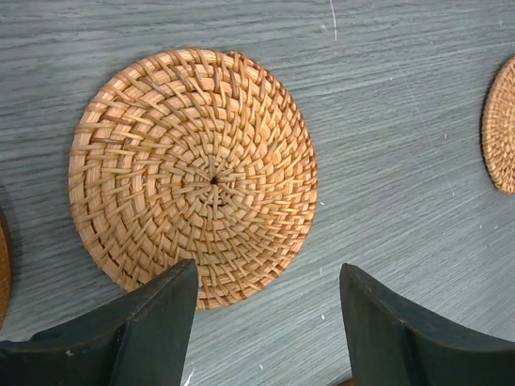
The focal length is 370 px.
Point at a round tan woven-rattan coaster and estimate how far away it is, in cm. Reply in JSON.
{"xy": [194, 179], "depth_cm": 14.6}
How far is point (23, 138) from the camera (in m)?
0.119
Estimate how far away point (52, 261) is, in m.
0.130
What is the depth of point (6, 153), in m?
0.117
